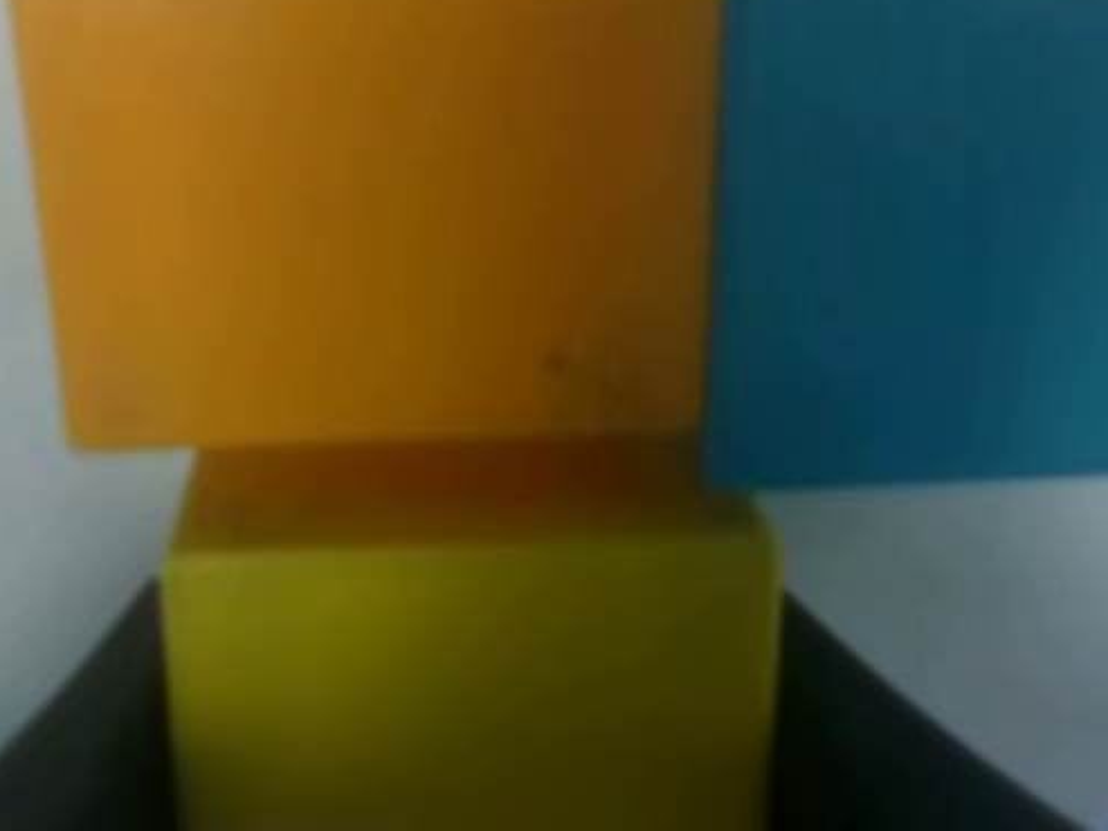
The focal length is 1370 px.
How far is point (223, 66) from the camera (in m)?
0.09
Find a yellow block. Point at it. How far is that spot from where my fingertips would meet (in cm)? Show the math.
Where the fingertips would meet: at (421, 634), depth: about 12.0 cm
Yellow block: at (468, 683), depth: about 10.6 cm
Forward = object depth - fingertip depth = 10.6 - 12.0 = -1.4 cm
Right of the fingertips: about 0.3 cm
Down from the fingertips: about 0.0 cm
Total distance = sqrt(forward^2 + right^2 + down^2) = sqrt((-1.4)^2 + 0.3^2 + 0.0^2) = 1.4 cm
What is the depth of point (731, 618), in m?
0.11
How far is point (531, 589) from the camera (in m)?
0.10
